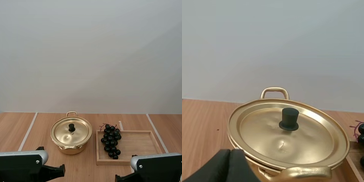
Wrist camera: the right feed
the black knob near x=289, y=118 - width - 2 cm
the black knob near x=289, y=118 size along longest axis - 3 cm
